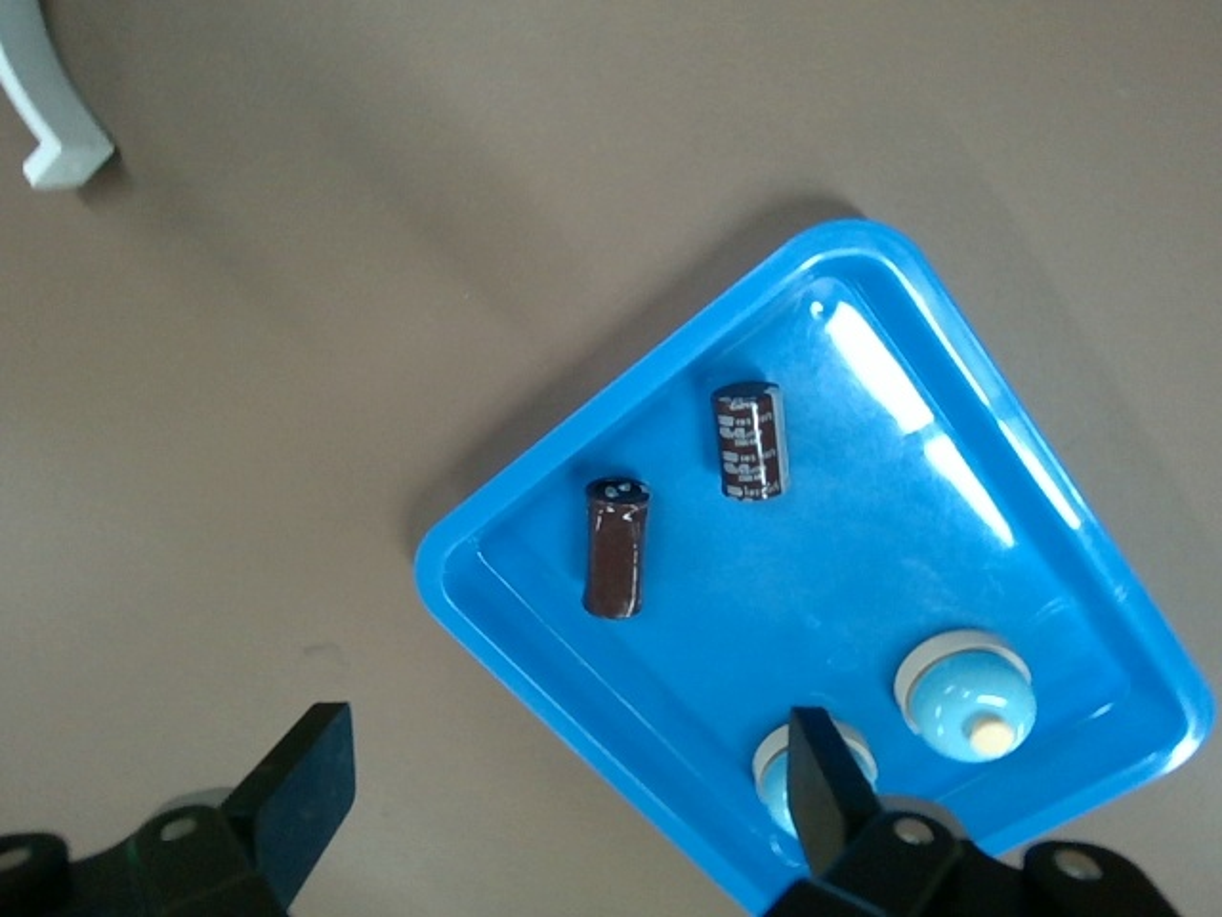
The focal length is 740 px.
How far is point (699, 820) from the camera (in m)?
0.41
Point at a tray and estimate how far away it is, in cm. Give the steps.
Position in the image: (927, 516)
Endpoints: (593, 763), (1053, 456)
Apparent size = √((1053 - 593)² + (763 - 456)²) = 553 px
Real size ≈ 25.9 cm
Depth = focal length · real size / apparent size = 740 · 25.9 / 553 = 34.7 cm
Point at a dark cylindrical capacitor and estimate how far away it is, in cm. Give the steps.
Position in the image: (617, 501)
Endpoints: (613, 618), (618, 478)
Apparent size = √((618 - 613)² + (618 - 478)²) = 140 px
Real size ≈ 6.4 cm
Depth = focal length · real size / apparent size = 740 · 6.4 / 140 = 33.8 cm
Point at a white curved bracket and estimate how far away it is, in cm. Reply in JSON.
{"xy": [73, 148], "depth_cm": 28.2}
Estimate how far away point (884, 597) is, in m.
0.36
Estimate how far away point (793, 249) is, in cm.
27.5
